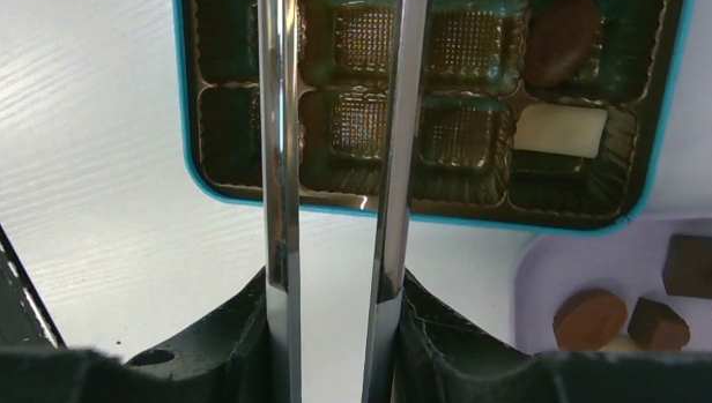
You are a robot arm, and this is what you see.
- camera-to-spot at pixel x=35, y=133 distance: 28.5cm
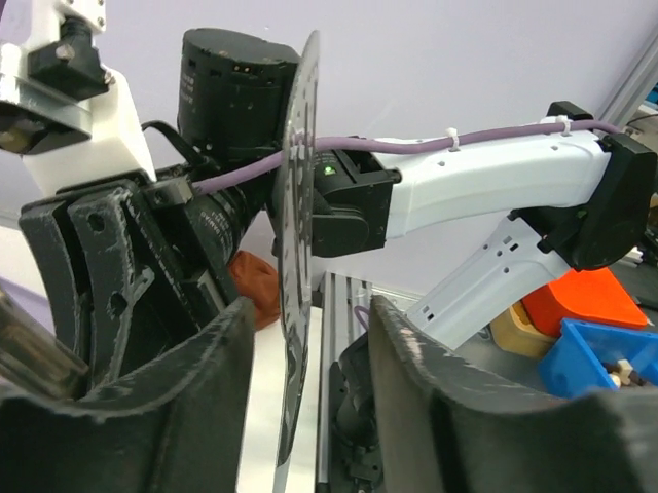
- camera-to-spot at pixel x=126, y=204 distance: 17.1cm
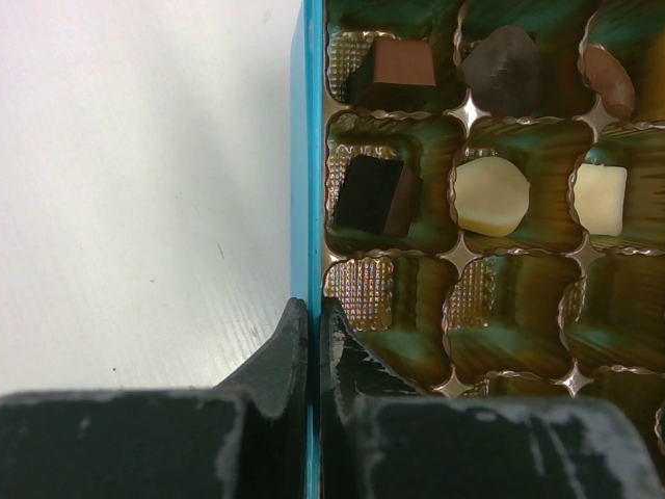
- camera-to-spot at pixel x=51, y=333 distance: 22.9cm
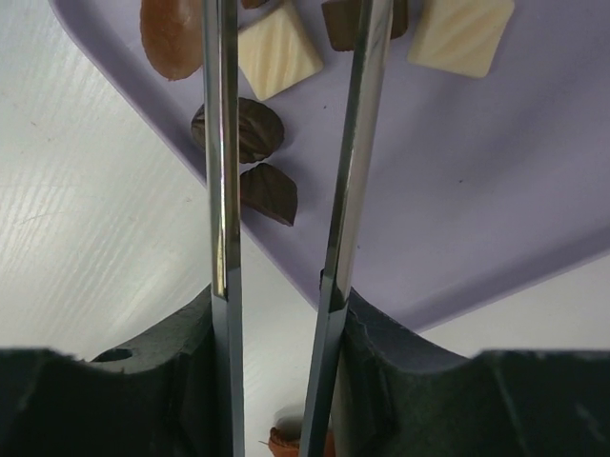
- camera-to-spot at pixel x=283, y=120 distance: 16.4cm
